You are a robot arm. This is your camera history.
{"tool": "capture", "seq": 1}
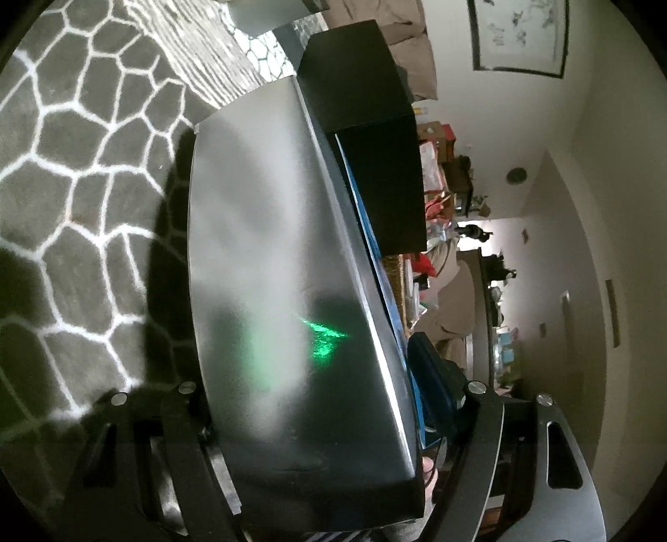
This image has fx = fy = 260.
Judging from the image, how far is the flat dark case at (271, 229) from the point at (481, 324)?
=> They're about 2.126 meters apart.
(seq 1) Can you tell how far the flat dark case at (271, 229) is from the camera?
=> Maybe 0.081 meters.
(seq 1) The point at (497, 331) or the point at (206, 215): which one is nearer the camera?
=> That's the point at (206, 215).
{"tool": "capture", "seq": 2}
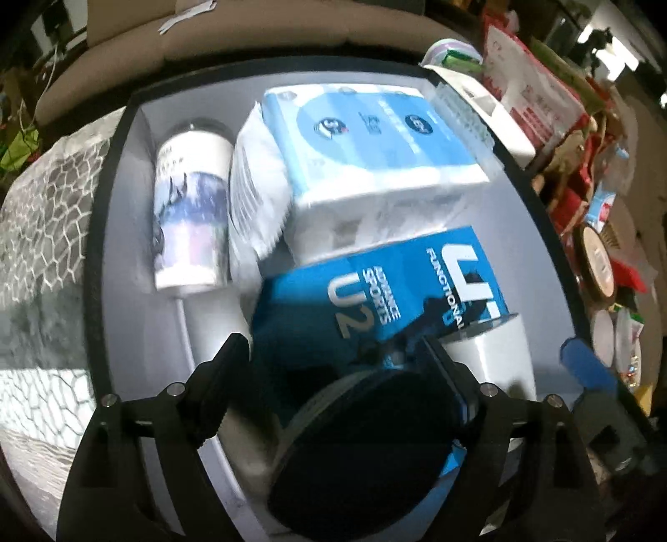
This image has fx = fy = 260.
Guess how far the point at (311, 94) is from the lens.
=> 0.173 meters, roughly.
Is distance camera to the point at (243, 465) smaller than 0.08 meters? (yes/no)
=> no
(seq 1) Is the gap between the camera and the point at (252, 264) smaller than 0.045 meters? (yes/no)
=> no
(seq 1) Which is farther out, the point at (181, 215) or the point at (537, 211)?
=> The point at (537, 211) is deeper.
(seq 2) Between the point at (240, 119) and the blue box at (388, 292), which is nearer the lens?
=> I'd say the blue box at (388, 292).
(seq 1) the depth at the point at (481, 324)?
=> About 1.769 meters from the camera.
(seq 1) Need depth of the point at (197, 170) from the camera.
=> 0.096 meters from the camera.
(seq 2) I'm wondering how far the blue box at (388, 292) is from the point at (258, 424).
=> roughly 0.108 meters
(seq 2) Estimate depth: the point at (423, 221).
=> Looks like 0.198 meters.
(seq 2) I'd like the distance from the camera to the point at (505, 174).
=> Looks like 0.161 meters.
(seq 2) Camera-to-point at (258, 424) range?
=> Roughly 0.118 meters.
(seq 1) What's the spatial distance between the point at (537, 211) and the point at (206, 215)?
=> approx 3.729 meters
